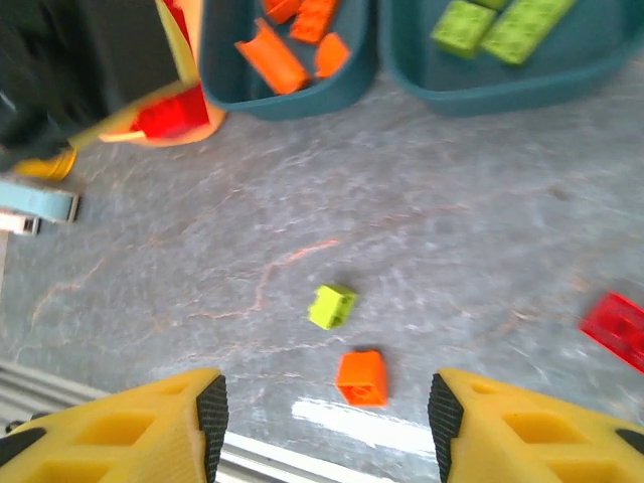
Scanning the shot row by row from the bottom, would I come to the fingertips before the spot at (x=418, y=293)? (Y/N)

Y

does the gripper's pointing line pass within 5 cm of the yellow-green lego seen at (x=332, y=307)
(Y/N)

N

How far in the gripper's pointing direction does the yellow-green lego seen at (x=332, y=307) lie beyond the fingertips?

about 18.9 cm

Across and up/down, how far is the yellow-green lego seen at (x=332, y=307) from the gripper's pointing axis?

right by 0.5 cm, down by 11.4 cm

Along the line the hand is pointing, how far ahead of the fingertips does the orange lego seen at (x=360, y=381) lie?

about 15.1 cm

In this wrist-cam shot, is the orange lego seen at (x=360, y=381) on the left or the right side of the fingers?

right

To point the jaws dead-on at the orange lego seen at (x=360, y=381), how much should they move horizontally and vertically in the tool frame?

right by 2.6 cm, down by 15.6 cm

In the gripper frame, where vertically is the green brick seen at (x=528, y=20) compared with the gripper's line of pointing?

up by 9.1 cm

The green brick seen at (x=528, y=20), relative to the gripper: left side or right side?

right

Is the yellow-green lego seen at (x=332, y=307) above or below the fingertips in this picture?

above

